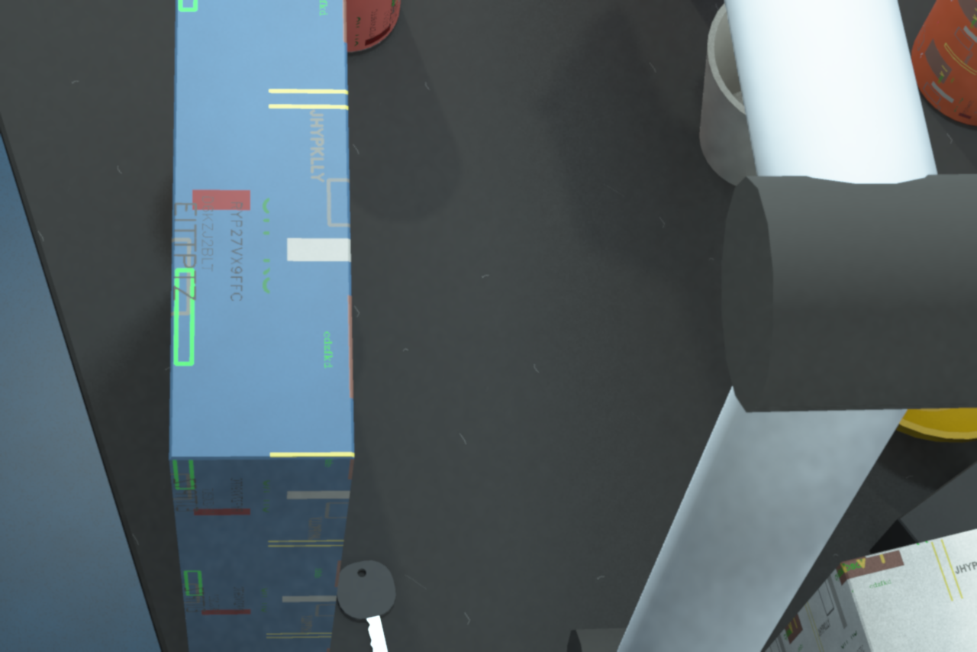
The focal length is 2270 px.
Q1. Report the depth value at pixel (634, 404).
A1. ~1046 mm

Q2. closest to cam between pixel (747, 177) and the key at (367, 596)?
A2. Pixel (747, 177)

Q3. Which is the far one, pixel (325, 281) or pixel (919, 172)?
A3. Pixel (325, 281)

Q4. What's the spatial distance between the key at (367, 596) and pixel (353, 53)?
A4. ~273 mm

